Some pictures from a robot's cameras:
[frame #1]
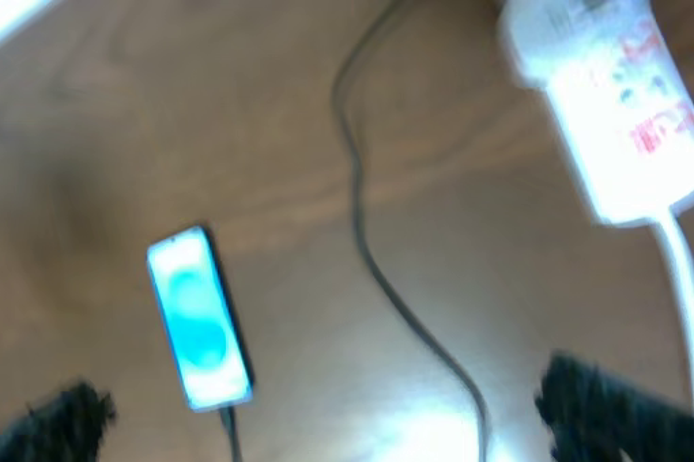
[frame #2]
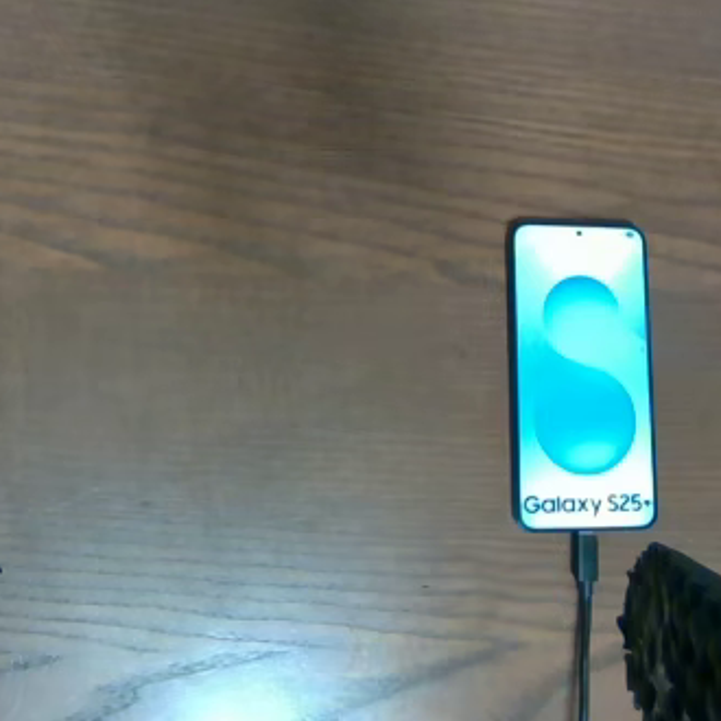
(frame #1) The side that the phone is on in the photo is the left.
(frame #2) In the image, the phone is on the right.
